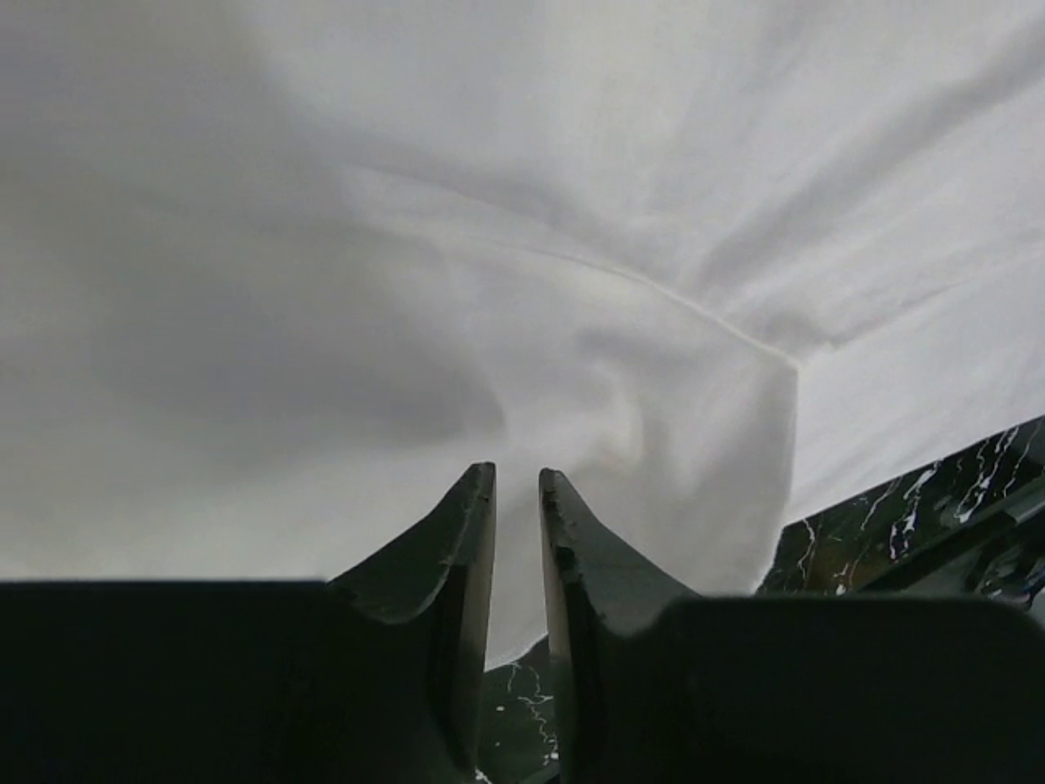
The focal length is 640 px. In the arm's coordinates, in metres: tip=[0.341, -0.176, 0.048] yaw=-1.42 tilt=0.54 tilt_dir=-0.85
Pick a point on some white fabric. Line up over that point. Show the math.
White fabric: pixel (698, 257)
Going straight down, the gripper lands at: (474, 422)
Gap right in the picture ≈ 0.066 m
Gap up in the picture ≈ 0.036 m
Picture right, in the arm's axes = (cos(yaw), sin(yaw)) = (cos(-1.42), sin(-1.42)) = (0.150, -0.989)
Picture up, in the arm's axes = (-sin(yaw), cos(yaw)) = (0.989, 0.150)
Move = gap right · picture right + gap up · picture up = 0.066 · (0.150, -0.989) + 0.036 · (0.989, 0.150) = (0.046, -0.060) m
New position = tip + move = (0.341, -0.176) + (0.046, -0.060) = (0.387, -0.236) m
Distance to move = √(0.046² + (-0.060)²) = 0.076 m
Lined up before the move (within 0.02 m)? 0.076 ≥ 0.02, so no
